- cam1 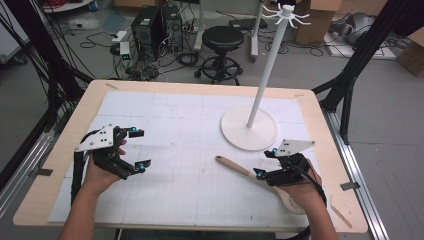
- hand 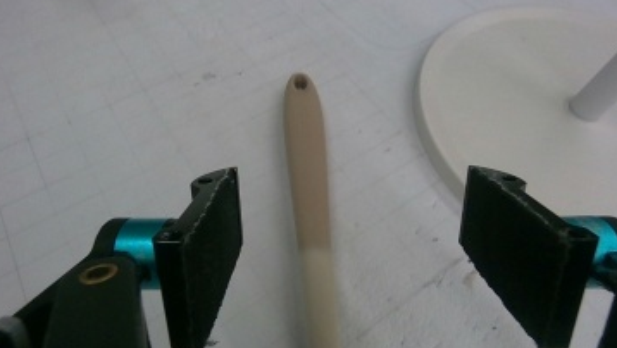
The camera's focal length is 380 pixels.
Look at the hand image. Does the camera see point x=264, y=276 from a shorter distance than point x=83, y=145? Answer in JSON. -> {"answer": true}
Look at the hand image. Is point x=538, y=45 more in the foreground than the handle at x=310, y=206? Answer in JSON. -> {"answer": false}
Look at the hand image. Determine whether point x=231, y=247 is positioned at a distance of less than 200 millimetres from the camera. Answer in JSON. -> {"answer": true}
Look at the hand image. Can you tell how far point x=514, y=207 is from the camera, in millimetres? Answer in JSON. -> {"answer_mm": 80}
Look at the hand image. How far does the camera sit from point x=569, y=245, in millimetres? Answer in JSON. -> {"answer_mm": 65}
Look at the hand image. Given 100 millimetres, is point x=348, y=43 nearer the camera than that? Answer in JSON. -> {"answer": false}
